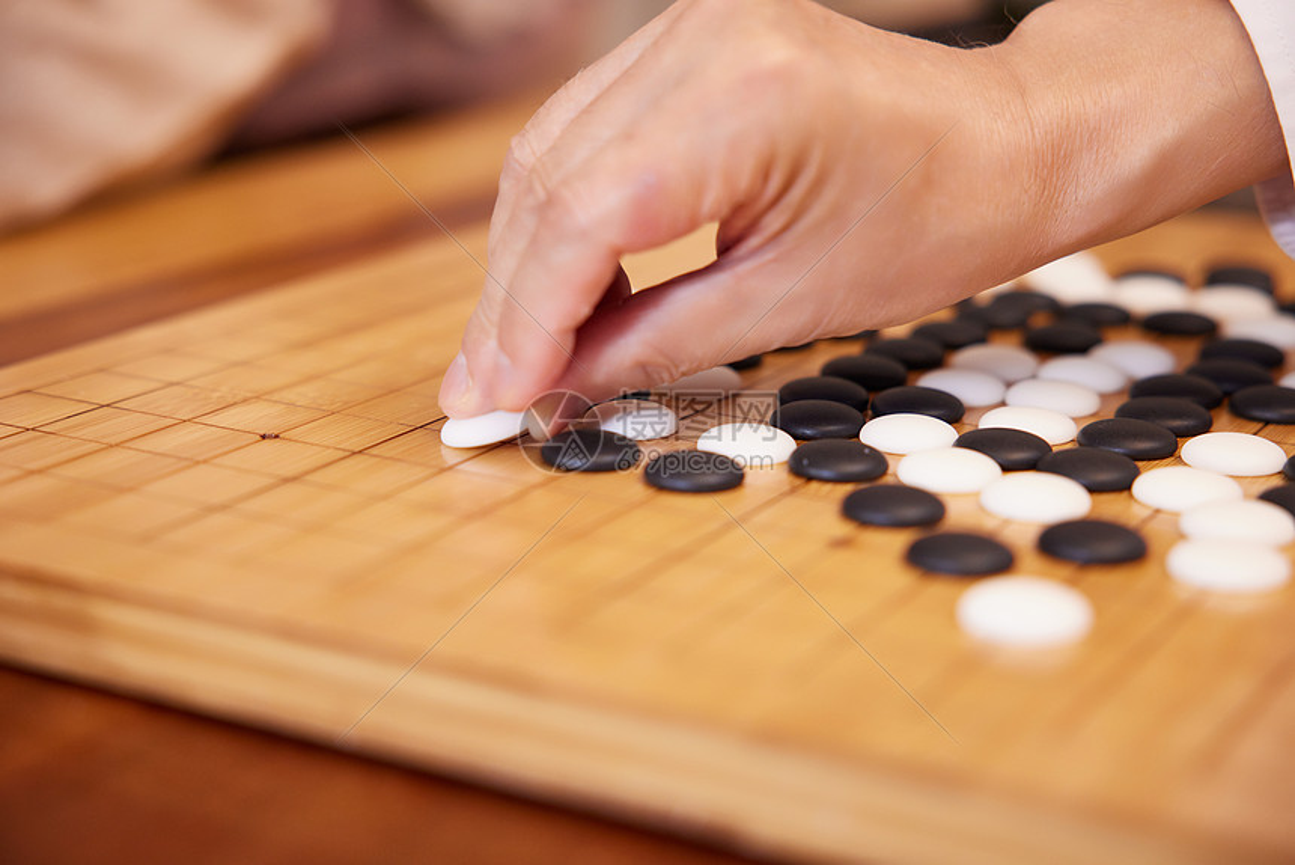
How far away does the black go stone at (959, 555) sit from the point where this was shot? In metres, please.
Approx. 0.343 metres.
What's the distance from my viewpoint to the point at (997, 151)? In metres, please.
Approx. 0.399 metres.
Work out how far the point at (1084, 53) is from the camera's viewpoint. In metres, please.
Approx. 0.420 metres.
What depth does the camera see the point at (780, 169) at? In metres, please.
Approx. 0.371 metres.
distance the white go stone at (1024, 612) and the black go stone at (959, 555)
In metres, please.
Approx. 0.024 metres.
